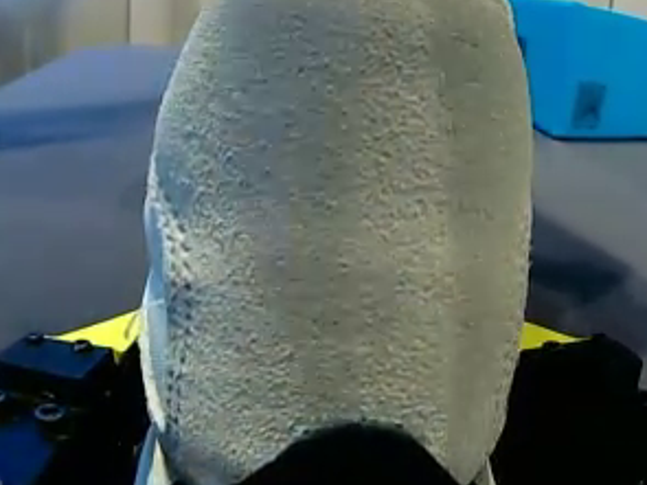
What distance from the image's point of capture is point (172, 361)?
0.077m

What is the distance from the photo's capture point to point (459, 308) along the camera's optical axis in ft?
0.238

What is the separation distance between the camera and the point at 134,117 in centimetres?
39.8

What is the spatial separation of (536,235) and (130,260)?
0.722 feet

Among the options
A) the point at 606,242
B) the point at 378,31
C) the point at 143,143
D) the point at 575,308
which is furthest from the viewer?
the point at 143,143

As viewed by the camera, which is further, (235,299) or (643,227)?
(643,227)

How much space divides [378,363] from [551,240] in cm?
21.7

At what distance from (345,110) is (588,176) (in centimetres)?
34.8

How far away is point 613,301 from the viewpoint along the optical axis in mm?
195

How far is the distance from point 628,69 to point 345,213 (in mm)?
487

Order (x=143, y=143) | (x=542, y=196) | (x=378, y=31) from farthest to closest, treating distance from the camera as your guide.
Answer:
1. (x=143, y=143)
2. (x=542, y=196)
3. (x=378, y=31)

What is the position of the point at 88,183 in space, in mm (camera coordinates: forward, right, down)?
(272, -153, -33)

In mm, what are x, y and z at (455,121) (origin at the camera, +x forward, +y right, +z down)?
(69, 21, -19)

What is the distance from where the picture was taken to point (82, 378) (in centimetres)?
7.9

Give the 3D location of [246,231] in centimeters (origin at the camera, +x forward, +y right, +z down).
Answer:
(7.1, -1.2, -0.2)

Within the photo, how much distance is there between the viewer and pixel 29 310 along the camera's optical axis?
6.48 inches

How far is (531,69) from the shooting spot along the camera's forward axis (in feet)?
1.451

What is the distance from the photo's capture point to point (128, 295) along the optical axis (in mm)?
185

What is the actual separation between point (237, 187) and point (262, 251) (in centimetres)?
1.1

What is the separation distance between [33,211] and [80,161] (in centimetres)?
8.0

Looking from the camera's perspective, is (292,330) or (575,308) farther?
(575,308)

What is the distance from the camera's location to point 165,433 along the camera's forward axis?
0.079 metres

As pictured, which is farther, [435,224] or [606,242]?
[606,242]
